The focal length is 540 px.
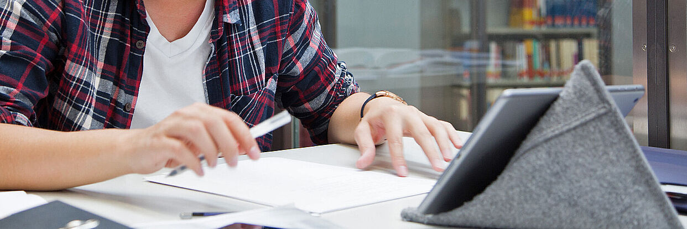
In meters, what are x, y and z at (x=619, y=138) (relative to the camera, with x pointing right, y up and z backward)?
(0.18, -0.02, -0.36)

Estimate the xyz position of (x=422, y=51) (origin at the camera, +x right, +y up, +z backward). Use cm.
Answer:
(42, 34, -288)

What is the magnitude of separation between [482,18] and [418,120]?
2.05 metres

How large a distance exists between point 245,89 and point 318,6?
1.89m

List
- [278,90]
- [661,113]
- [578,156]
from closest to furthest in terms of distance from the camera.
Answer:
[578,156] → [278,90] → [661,113]

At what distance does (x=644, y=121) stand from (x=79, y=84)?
1.38m

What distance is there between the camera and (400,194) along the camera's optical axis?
56cm

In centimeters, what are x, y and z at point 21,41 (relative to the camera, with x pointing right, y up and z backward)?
(-42, 10, -72)

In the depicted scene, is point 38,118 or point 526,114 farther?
point 38,118

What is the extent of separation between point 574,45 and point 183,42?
182 cm

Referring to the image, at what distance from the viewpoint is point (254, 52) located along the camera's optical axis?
3.36ft

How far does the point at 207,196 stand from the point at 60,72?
0.44 m

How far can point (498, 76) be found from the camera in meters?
2.66

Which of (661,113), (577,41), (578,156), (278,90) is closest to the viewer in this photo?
(578,156)

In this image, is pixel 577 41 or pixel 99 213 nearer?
pixel 99 213

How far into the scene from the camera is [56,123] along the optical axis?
2.84 feet

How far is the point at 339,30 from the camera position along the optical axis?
2.88 m

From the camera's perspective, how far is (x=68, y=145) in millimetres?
565

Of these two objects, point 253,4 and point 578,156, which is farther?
point 253,4

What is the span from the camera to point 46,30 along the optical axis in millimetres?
763

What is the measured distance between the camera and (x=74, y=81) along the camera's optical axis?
33.1 inches

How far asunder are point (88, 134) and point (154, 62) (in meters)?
0.40

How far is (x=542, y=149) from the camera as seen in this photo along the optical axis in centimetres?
37
